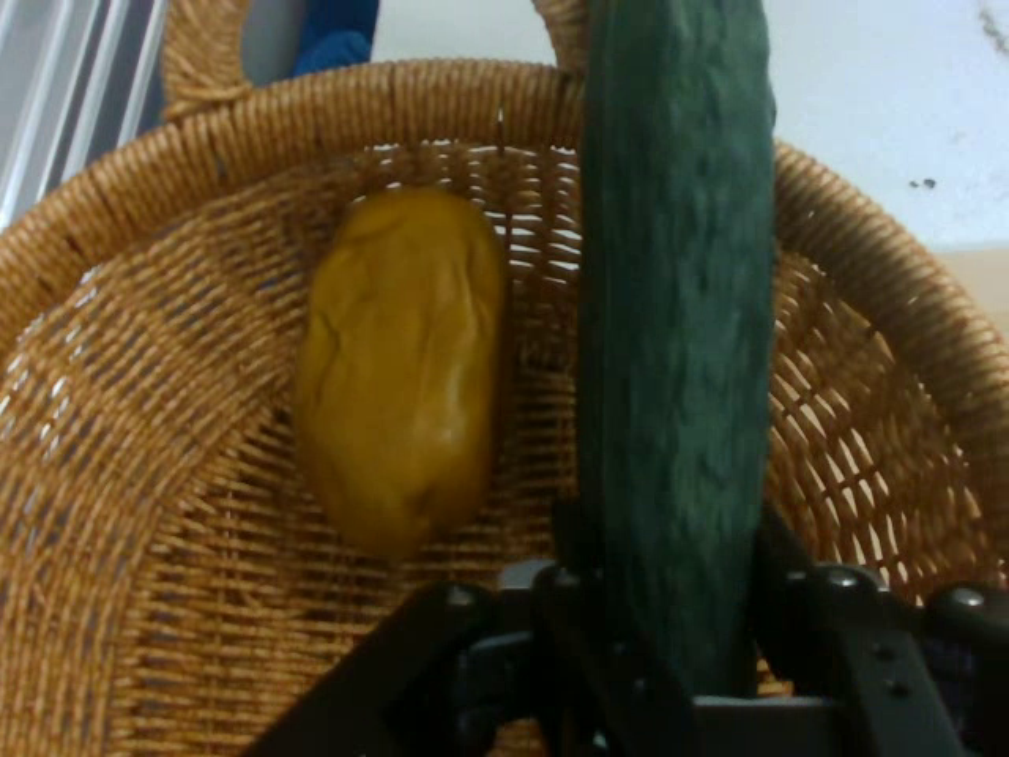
Question: How wide is the yellow-brown potato, for grasping purposes?
Answer: about 1.9 in

Question: How much does the yellow-brown potato measure along its longest side?
Answer: about 3.7 in

Question: Say which is nearer to the lens: the cucumber or the yellow-brown potato.
Answer: the cucumber

